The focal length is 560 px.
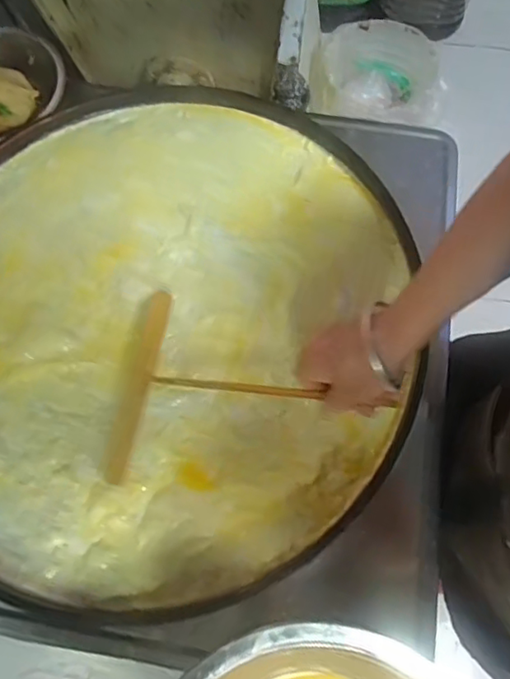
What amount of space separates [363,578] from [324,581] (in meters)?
0.037

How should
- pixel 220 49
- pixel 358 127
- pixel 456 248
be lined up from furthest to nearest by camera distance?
1. pixel 220 49
2. pixel 358 127
3. pixel 456 248

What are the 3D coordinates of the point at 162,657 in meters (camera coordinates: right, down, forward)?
(-0.077, 0.266, 0.542)

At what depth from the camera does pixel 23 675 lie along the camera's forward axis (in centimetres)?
70.9

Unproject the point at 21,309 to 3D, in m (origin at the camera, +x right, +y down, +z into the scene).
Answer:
(-0.235, -0.036, 0.586)

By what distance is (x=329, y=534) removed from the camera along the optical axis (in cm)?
52.2

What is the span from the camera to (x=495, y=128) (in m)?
1.698

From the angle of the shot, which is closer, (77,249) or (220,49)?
(77,249)

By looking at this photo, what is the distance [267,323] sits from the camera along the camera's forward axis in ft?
1.881

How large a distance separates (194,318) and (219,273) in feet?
0.178

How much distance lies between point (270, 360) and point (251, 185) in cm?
20.4

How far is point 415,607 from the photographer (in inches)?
21.21

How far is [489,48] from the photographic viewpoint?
1626 millimetres

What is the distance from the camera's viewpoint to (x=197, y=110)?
2.116 feet

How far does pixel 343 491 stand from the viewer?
53.1cm

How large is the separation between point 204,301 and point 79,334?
129 millimetres

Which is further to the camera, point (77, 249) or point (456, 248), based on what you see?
point (77, 249)

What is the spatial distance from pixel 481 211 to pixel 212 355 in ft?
0.993

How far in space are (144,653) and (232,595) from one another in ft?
0.340

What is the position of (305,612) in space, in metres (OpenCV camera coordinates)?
(0.047, 0.239, 0.551)

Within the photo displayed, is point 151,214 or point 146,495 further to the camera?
point 151,214

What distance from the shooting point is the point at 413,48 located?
1340mm

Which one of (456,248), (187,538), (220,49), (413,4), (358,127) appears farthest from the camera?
(413,4)
